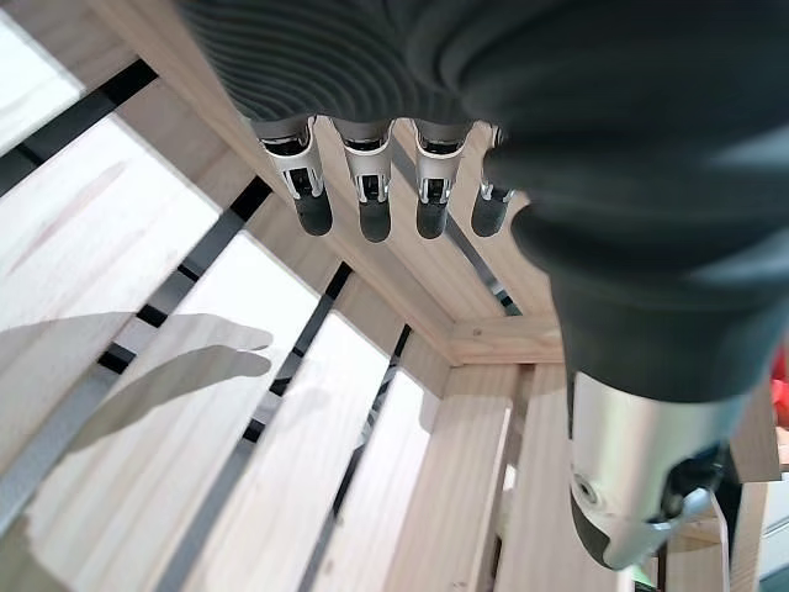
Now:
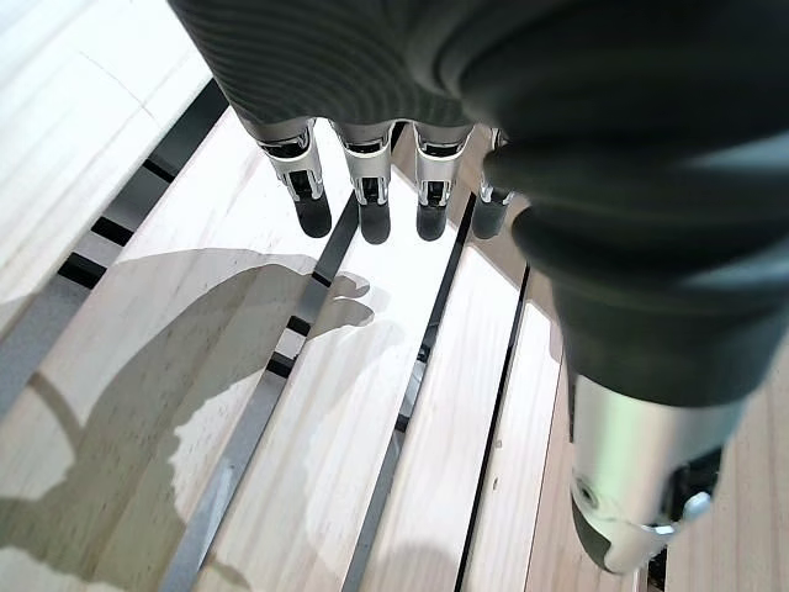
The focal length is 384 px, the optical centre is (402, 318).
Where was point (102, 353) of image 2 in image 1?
out of view
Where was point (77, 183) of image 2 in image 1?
out of view
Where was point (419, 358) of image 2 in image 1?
[253, 426]
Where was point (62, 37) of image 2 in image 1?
out of view
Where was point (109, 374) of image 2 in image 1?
out of view
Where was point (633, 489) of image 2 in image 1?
on the gripper
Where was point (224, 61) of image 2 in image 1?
on the gripper
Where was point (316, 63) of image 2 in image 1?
on the gripper
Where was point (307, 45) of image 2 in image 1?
on the gripper
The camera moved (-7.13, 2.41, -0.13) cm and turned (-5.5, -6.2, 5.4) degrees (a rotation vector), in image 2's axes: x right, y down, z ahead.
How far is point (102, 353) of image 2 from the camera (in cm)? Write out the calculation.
In image 1: out of view, so can't triangulate
Depth ~ 15.4 cm
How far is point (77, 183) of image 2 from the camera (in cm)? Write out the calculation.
In image 1: out of view, so can't triangulate
Depth ~ 15.3 cm
